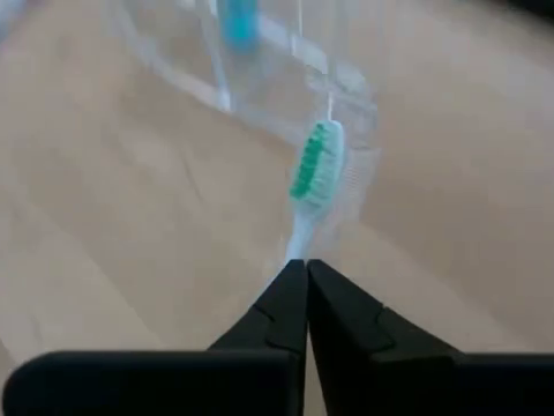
Question: Guess how far the blue tube at 238,17 is from the lens.
A. 20.3 cm
B. 13.4 cm
Answer: A

Question: camera to the surface at 507,291 distance pls
A. 24.3 cm
B. 15.0 cm
Answer: B

Question: What's the camera depth reading for the surface at 234,170?
A. 6.3 cm
B. 18.6 cm
C. 10.8 cm
Answer: B

